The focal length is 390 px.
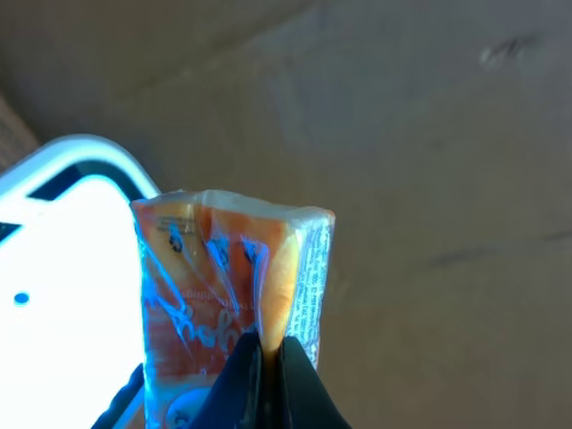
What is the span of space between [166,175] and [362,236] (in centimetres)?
11.4

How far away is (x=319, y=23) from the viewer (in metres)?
0.16

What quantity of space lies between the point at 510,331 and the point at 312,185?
0.14 metres

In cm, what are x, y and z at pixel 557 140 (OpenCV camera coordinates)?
(11.5, -3.2, 16.5)

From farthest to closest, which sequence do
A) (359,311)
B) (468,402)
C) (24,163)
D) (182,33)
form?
(468,402) > (359,311) > (182,33) > (24,163)

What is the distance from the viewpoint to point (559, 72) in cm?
15.3

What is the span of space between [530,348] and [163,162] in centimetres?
23.5

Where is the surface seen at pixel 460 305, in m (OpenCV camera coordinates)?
(0.099, 0.052, 0.222)

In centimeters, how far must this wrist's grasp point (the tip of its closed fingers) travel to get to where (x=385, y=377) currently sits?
20.0

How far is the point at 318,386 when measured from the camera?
67 millimetres

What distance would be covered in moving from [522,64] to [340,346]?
19.0cm

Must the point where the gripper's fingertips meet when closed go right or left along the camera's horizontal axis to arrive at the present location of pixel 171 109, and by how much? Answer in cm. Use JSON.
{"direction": "left", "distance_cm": 5.5}

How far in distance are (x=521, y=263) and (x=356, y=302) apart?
0.294ft

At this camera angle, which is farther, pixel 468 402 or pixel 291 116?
pixel 468 402

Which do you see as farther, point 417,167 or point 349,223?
point 349,223

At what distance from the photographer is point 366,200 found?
0.20 meters

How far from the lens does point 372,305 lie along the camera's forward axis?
23.5 centimetres

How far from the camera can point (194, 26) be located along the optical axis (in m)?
0.17

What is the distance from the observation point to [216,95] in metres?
0.19

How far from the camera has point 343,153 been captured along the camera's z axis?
0.618ft

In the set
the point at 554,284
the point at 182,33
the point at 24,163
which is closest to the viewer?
the point at 24,163

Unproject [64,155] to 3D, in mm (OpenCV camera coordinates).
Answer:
(-65, -17, 110)

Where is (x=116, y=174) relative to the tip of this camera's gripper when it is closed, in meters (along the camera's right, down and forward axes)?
(-0.053, -0.048, 0.030)

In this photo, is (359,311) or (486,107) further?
(359,311)

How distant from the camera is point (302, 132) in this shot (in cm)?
18.8

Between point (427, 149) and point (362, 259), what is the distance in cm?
7.1

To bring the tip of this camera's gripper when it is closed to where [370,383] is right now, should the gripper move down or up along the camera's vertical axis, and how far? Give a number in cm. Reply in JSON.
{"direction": "down", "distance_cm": 8.4}
